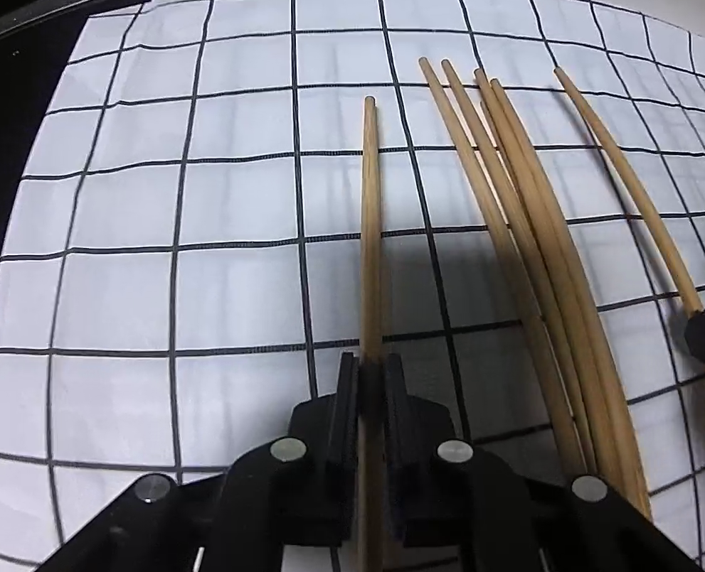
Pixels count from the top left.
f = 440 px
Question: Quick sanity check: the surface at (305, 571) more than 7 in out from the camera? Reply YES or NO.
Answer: NO.

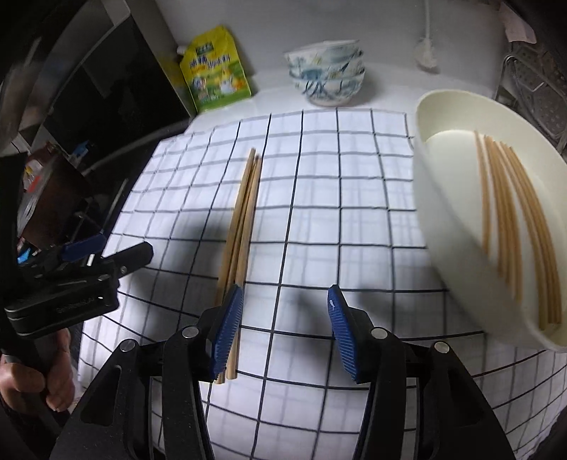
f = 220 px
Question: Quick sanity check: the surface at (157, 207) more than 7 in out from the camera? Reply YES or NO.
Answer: YES.

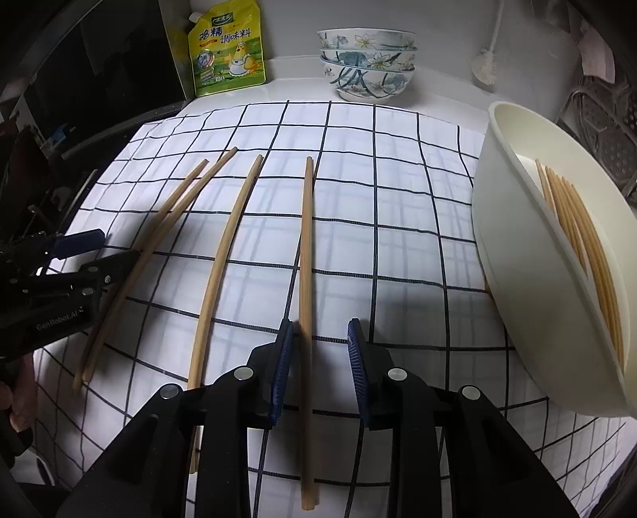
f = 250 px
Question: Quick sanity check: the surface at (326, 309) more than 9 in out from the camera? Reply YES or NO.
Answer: NO.

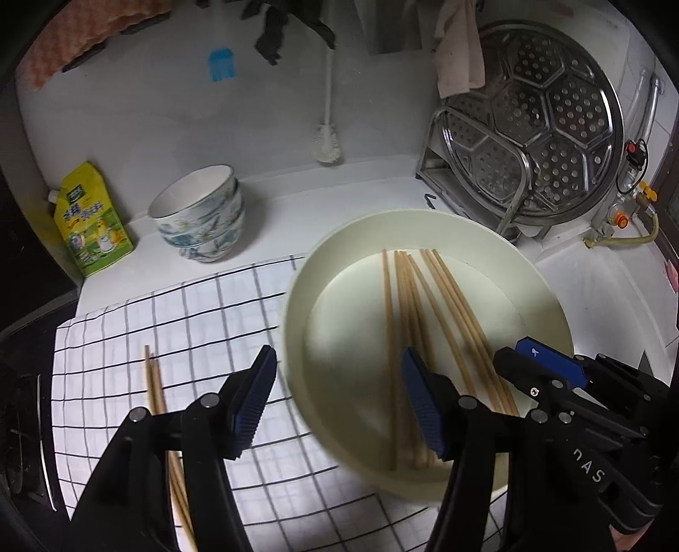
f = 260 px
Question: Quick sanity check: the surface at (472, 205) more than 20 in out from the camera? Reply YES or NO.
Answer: NO.

